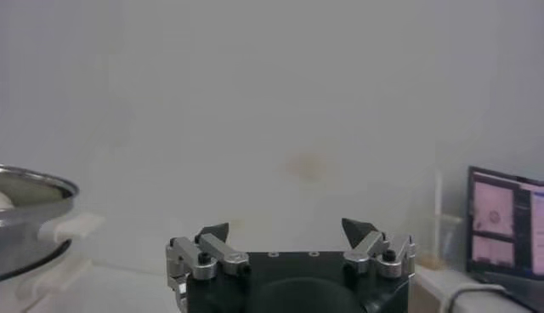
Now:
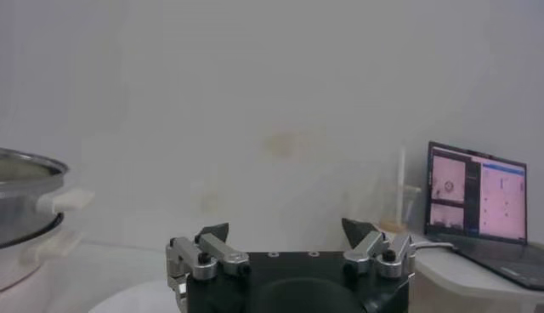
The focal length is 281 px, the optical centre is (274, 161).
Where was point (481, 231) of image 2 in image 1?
[535, 271]
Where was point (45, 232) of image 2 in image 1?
[48, 262]
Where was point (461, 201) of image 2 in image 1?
[510, 234]
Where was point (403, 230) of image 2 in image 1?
[442, 266]
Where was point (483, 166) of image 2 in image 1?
[534, 194]
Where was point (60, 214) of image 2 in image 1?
[68, 241]
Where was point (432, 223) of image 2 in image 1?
[475, 259]
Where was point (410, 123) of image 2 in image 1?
[447, 146]
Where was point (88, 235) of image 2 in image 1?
[103, 256]
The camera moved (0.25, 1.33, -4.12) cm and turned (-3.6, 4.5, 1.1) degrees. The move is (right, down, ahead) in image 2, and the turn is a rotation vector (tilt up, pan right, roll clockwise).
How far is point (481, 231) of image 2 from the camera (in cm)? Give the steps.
Match in image 1: (535, 271)
Lens distortion: small
Without the rotation = (535, 271) rotated by (3.6, -4.5, -1.1) degrees = (494, 240)
Parallax in x = 494 − 481 = 13 px
Pixels from centre = 494 − 274 = 220 px
Depth = (focal length × move right − pixels from centre × move ahead) / parallax = (281 × 0.25 − 220 × (-4.12)) / 13 = (70.25 − (-906.4)) / 13 = 976.65 / 13 = 75.1 cm
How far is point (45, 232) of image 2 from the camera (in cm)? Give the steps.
Match in image 1: (48, 262)
Lens distortion: small
Without the rotation = (48, 262) rotated by (3.6, -4.5, -1.1) degrees = (17, 253)
Parallax in x = 17 − 45 = -28 px
Pixels from centre = 17 − 274 = -257 px
Depth = (focal length × move right − pixels from centre × move ahead) / parallax = (281 × 0.25 − (-257) × (-4.12)) / (-28) = (70.25 − 1058.84) / (-28) = -988.59 / (-28) = 35.3 cm
